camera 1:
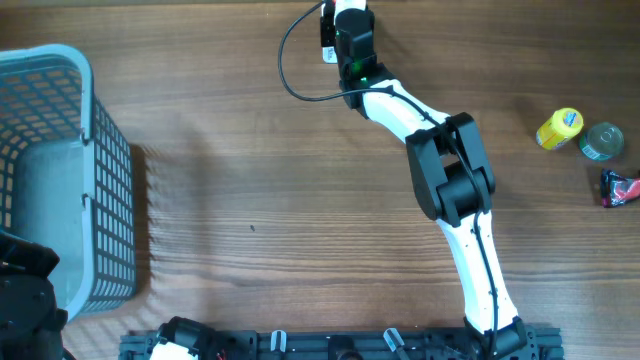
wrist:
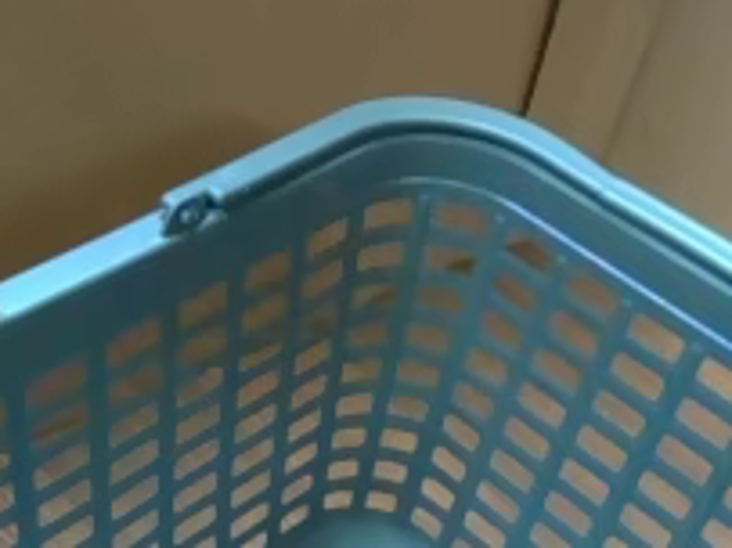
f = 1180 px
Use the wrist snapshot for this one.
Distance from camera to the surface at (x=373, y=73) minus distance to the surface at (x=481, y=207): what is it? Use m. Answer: ~0.195 meters
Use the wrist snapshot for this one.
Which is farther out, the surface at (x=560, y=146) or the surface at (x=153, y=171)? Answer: the surface at (x=153, y=171)
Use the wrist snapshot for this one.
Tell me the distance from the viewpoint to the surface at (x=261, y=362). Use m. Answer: ~0.523 meters
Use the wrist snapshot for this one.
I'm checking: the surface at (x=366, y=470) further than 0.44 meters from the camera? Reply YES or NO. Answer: YES
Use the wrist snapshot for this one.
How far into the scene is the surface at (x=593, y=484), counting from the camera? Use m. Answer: ~0.554 meters
